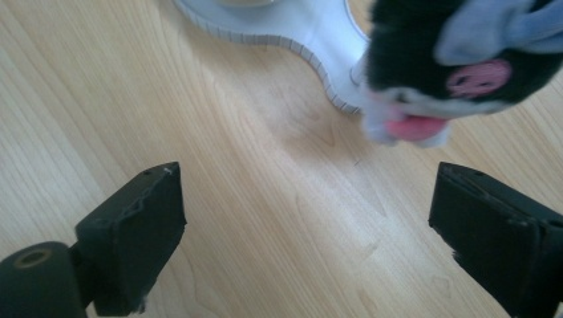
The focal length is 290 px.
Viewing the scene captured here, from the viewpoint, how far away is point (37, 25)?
0.778 feet

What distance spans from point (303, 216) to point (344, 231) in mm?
36

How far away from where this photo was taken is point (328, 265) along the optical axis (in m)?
0.23

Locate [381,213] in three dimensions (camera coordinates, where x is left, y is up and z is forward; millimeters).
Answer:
(-83, -46, 237)

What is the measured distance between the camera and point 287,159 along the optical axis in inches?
9.33

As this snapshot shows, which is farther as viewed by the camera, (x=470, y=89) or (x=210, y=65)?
(x=210, y=65)

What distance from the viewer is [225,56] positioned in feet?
0.80

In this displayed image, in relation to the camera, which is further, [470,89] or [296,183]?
[296,183]

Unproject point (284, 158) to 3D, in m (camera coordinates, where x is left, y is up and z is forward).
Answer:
(-0.003, 0.000, 0.237)

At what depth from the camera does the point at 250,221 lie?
0.756ft

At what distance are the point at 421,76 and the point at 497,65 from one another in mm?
25

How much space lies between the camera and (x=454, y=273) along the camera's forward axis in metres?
0.24

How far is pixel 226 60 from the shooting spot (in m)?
0.24

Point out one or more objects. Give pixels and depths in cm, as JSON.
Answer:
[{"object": "toy", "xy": [458, 60], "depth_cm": 10.5}]

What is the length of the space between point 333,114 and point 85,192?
0.21 meters

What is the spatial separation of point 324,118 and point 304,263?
119mm

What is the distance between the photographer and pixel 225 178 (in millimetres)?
233
